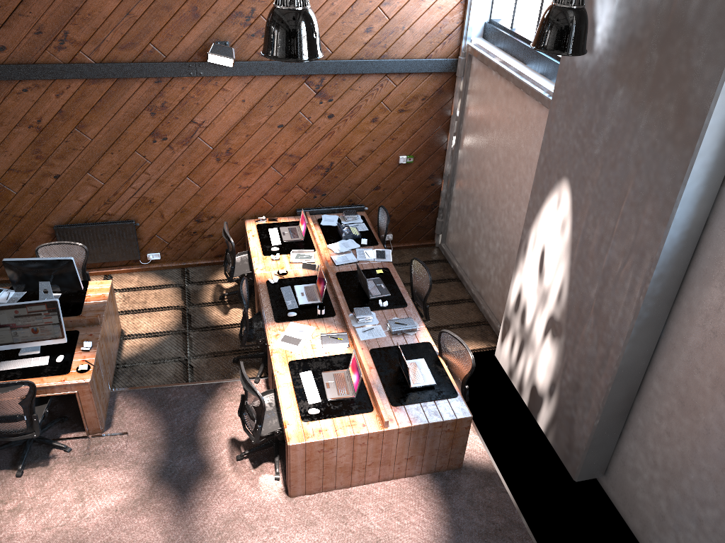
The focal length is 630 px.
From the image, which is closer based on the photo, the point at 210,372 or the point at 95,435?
the point at 95,435

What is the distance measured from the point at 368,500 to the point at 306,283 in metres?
2.69

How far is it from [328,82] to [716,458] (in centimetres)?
600

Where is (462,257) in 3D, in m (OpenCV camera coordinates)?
(1.46, -0.20, 9.12)

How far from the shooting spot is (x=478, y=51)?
786cm

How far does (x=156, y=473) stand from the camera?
238 inches

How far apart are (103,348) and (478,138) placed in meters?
5.23

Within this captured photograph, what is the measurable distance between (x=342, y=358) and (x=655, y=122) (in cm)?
360

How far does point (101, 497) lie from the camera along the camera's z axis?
19.0 ft

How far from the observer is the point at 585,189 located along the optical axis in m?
5.46

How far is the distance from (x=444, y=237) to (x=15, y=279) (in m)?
5.83

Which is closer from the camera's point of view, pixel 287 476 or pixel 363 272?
pixel 287 476

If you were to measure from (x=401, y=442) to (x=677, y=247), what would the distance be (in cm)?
291

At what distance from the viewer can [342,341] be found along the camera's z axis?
21.7 ft

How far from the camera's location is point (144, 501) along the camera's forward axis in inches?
227

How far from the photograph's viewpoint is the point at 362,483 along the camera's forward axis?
6.02 metres

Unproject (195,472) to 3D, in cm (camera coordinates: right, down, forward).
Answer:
(-162, 195, 607)

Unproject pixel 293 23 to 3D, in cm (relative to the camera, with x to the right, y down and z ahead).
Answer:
(-47, -169, 429)

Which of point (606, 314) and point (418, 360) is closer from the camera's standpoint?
point (606, 314)

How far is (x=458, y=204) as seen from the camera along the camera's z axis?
9.09m

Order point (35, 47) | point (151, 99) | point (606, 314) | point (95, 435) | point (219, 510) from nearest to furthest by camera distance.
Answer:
1. point (606, 314)
2. point (219, 510)
3. point (95, 435)
4. point (35, 47)
5. point (151, 99)

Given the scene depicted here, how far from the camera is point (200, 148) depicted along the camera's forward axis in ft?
26.8

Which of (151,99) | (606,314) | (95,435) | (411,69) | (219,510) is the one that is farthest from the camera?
(411,69)
